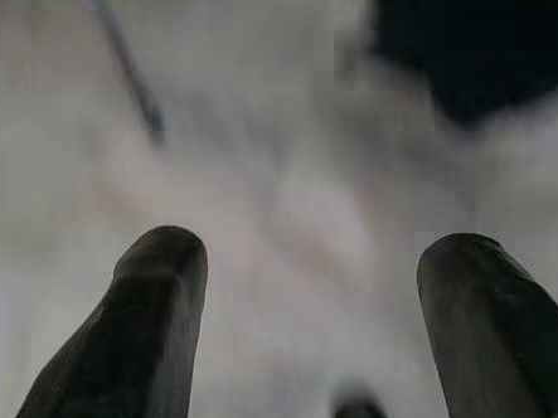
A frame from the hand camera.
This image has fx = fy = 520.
point [185, 126] depth (m): 0.81
point [333, 361] depth (m): 0.66
point [549, 304] depth (m): 0.07
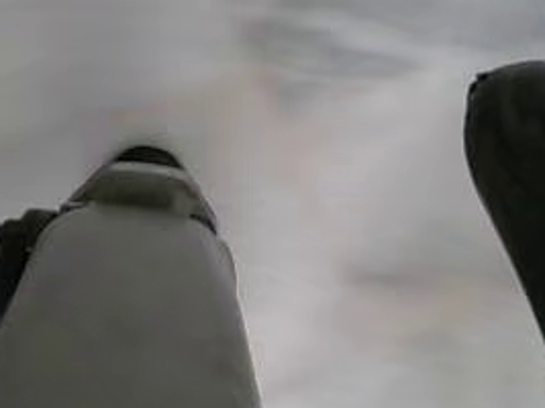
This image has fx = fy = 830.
point [537, 166] depth (m): 0.09
point [488, 25] depth (m): 0.68
point [333, 370] depth (m): 0.70
